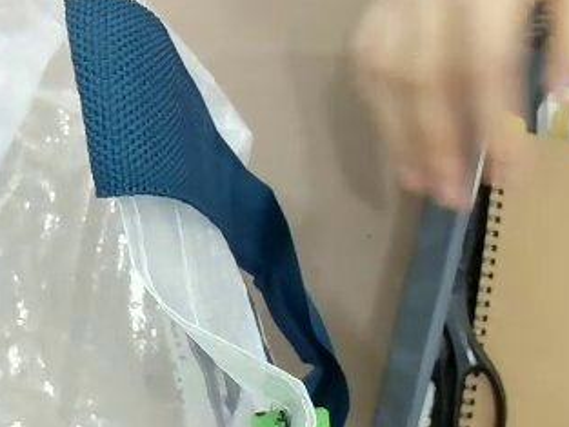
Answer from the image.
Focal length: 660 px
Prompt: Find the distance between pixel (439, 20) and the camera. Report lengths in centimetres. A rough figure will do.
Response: About 25 centimetres

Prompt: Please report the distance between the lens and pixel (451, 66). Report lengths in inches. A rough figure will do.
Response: About 10 inches

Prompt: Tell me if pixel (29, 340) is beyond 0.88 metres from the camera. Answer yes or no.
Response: No

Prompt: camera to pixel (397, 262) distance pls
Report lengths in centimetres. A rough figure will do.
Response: About 41 centimetres

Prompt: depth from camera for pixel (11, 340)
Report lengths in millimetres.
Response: About 376 millimetres

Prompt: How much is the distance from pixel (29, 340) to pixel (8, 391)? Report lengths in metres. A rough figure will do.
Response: About 0.04 metres

